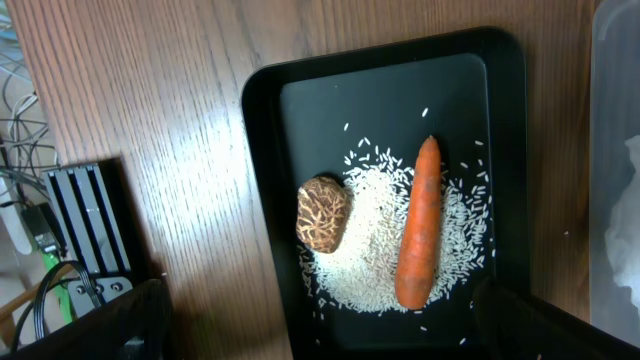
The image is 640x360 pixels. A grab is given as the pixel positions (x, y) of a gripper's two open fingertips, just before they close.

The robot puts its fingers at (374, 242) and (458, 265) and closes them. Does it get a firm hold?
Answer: Yes

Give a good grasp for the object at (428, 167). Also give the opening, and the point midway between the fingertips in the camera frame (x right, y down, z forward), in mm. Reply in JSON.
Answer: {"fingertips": [[389, 219], [451, 226]], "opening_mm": 49, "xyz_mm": [78, 34, 259]}

